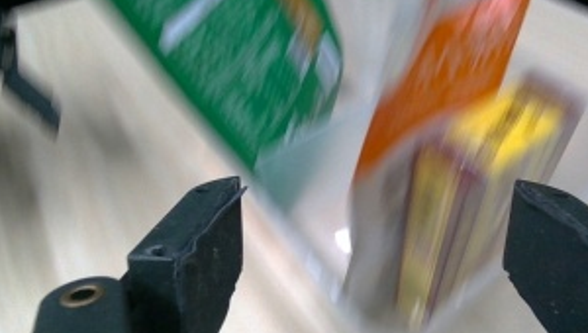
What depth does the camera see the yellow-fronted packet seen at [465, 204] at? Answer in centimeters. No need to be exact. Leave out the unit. 14
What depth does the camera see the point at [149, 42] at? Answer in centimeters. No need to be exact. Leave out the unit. 19
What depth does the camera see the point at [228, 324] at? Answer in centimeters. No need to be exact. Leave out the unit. 23
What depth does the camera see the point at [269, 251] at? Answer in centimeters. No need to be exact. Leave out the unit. 26
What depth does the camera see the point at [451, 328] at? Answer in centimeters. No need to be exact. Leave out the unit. 21
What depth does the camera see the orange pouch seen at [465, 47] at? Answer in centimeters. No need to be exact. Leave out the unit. 13
